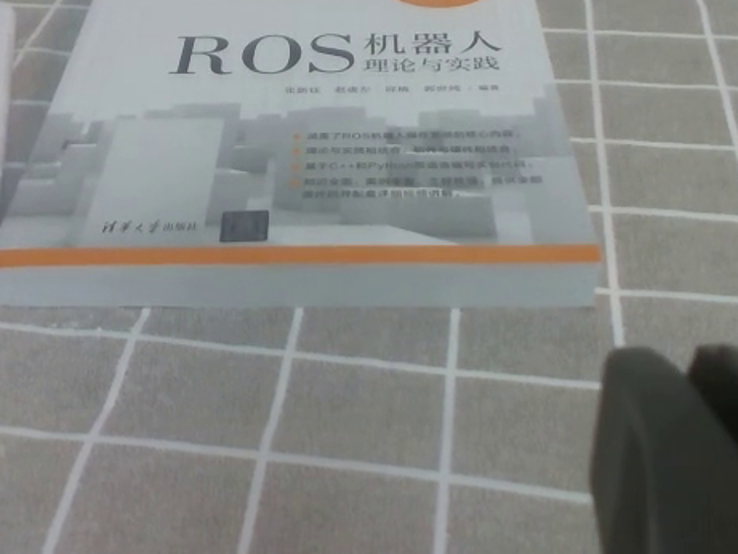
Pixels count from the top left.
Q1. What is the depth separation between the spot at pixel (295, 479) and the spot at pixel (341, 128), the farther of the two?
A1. 3.2 in

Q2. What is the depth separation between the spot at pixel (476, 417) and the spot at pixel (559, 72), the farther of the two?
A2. 4.9 in

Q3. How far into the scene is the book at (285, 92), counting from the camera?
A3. 14.0 in

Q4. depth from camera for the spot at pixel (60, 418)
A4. 10.6 in

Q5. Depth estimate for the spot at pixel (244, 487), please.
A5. 10.0 in

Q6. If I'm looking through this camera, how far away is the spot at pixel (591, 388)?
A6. 10.9 in

